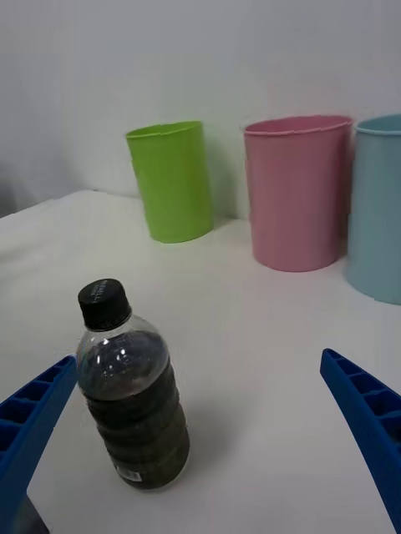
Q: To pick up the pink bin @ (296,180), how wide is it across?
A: 144 millimeters
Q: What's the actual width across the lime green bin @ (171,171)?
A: 145 millimeters
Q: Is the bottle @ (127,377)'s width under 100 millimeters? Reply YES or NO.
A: YES
